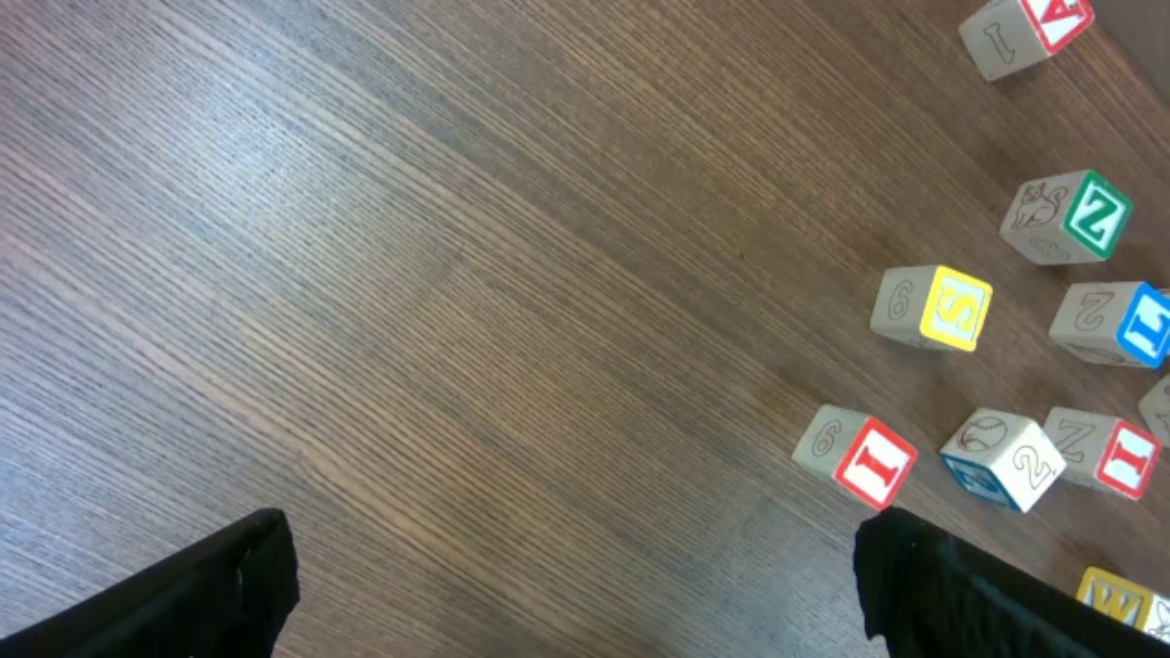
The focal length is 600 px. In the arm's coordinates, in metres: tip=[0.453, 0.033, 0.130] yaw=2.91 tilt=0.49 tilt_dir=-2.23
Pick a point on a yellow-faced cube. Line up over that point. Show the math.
Yellow-faced cube: at (933, 304)
Going straight down, the gripper lands at: (505, 409)
Error right in the image ≈ 0.170 m
Error up in the image ≈ 0.044 m
Image right, in the arm's axes = (cos(yaw), sin(yaw)) = (cos(2.91), sin(2.91)) = (-0.973, 0.230)
Image up, in the arm's axes = (-sin(yaw), cos(yaw)) = (-0.230, -0.973)
Move = error right × image right + error up × image up = 0.170 × (-0.973, 0.230) + 0.044 × (-0.230, -0.973) = (-0.176, -0.004) m
Target = tip + move = (0.453, 0.033) + (-0.176, -0.004) = (0.277, 0.029) m
Distance to move = √((-0.176)² + (-0.004)²) = 0.176 m
Lined up before moving (within 0.02 m)? 0.176 ≥ 0.02, so no
